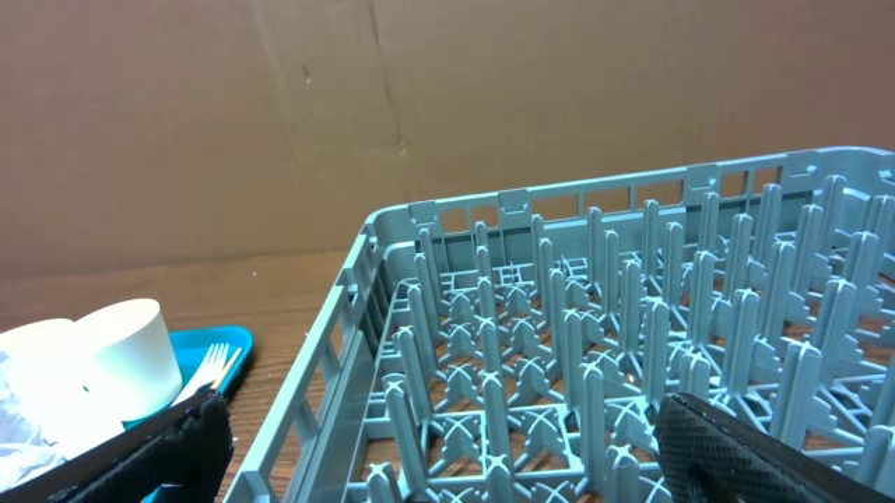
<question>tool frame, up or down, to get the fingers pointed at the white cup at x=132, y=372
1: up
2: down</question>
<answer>2: down</answer>
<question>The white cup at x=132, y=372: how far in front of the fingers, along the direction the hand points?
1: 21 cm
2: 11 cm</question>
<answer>1: 21 cm</answer>
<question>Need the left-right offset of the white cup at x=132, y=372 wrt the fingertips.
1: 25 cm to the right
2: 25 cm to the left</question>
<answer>2: 25 cm to the left</answer>
